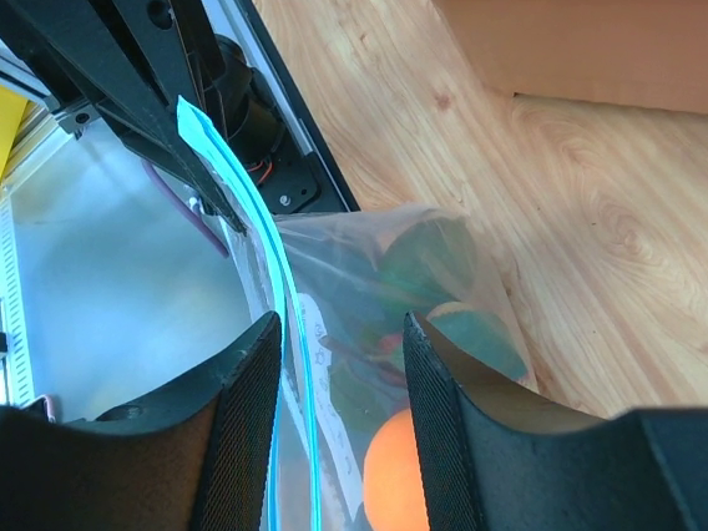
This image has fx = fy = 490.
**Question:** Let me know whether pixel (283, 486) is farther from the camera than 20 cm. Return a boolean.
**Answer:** True

